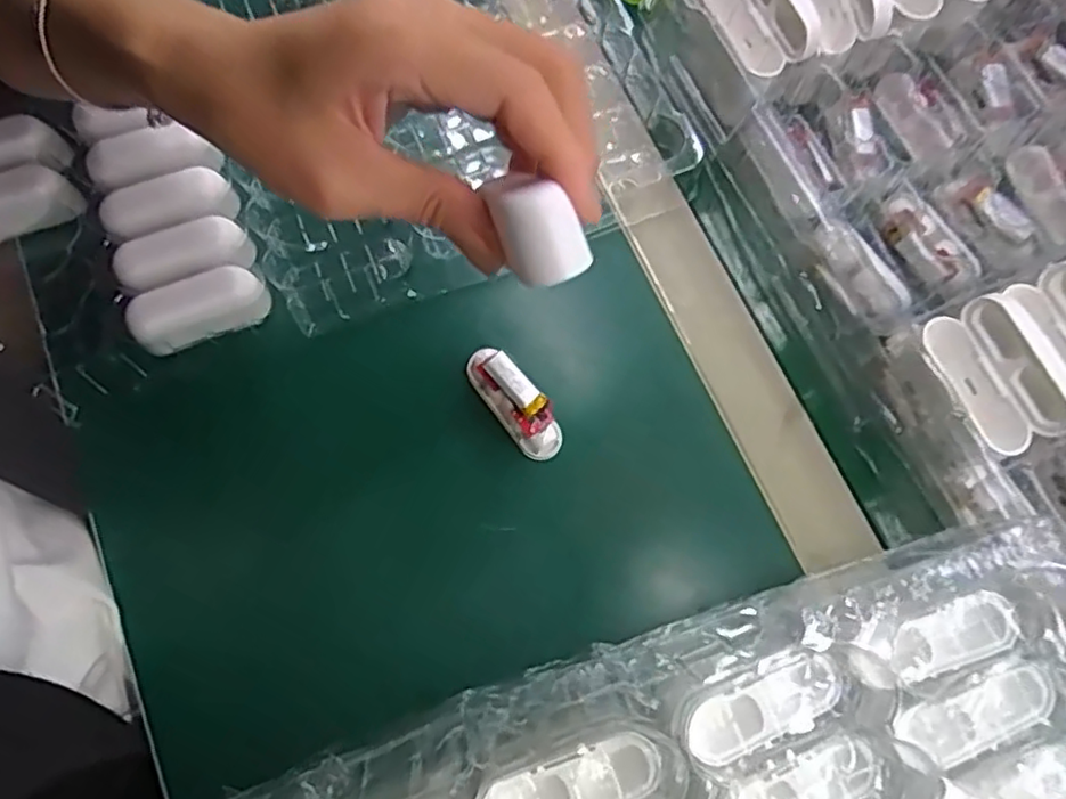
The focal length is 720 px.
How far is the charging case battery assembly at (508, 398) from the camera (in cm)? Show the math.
Edge pixels: (477, 350), (556, 455)
Actual size: about 6.3 cm
Size in the image = sqrt((556 - 477)^2 + (455 - 350)^2) = 131 px
Distance = focal length * actual size / size in the image = 720 * 6.3 / 131 = 34.6 cm
